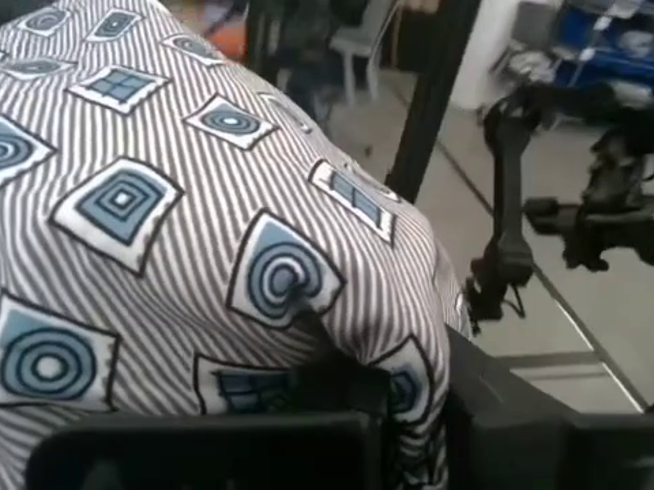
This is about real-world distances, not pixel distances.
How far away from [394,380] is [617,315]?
2826 millimetres

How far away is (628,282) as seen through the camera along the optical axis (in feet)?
8.510

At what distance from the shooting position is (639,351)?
2.146m

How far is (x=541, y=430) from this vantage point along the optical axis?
39mm

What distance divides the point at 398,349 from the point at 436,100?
51.7 cm

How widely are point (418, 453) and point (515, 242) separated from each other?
0.752m

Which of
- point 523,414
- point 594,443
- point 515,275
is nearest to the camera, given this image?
point 594,443

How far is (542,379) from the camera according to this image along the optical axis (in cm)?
197.0

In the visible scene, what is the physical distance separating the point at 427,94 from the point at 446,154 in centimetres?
323.6

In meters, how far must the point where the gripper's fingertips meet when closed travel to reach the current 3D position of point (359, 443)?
0.076

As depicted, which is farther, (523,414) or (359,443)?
(523,414)

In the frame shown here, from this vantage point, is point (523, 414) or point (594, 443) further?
point (523, 414)

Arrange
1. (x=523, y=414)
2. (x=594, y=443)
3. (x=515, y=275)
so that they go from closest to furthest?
(x=594, y=443) → (x=523, y=414) → (x=515, y=275)

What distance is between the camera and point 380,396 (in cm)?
6.3

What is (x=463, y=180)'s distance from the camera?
3.279 meters

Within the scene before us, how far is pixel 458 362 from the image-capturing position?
2.88 inches

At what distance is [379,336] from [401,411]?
0.013 metres

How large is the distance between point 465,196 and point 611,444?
3235 millimetres

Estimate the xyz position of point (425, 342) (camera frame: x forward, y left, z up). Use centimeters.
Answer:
(7.4, -1.7, -1.7)

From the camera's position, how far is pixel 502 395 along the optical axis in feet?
0.201

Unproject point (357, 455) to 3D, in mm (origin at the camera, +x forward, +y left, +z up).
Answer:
(35, -3, -17)

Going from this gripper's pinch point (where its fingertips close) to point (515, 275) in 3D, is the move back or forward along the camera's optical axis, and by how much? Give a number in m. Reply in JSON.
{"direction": "forward", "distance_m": 0.647}

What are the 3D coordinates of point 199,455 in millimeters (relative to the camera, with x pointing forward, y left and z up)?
(36, 10, -17)

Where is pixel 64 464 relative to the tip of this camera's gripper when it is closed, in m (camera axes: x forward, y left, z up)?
(-0.071, 0.040, 0.002)

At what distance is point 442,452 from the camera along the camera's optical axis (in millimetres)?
69
